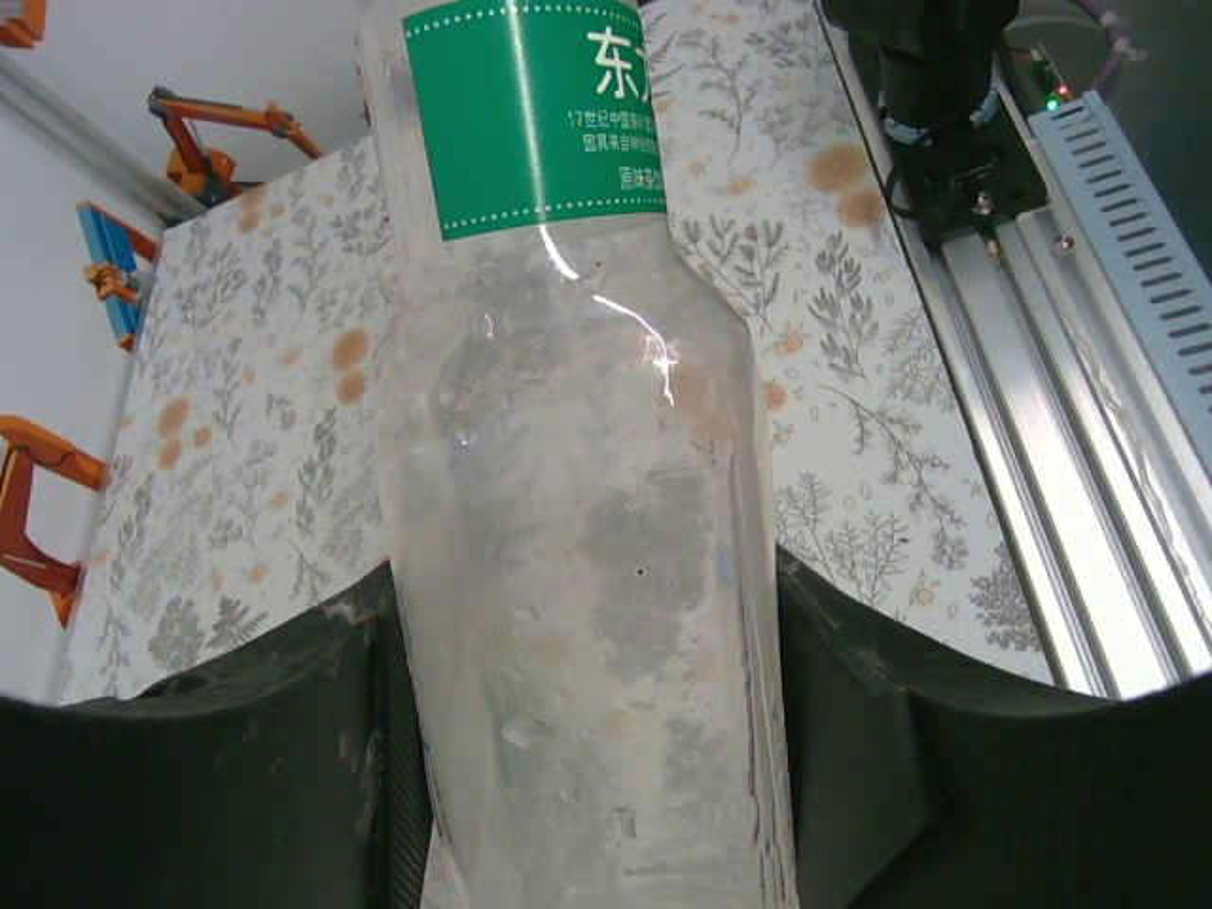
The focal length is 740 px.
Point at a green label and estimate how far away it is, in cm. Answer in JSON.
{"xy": [533, 89], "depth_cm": 9.0}
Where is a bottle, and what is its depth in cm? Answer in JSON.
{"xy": [570, 425], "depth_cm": 9.0}
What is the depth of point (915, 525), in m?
0.390
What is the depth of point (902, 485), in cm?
40.1
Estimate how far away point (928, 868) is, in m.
0.069
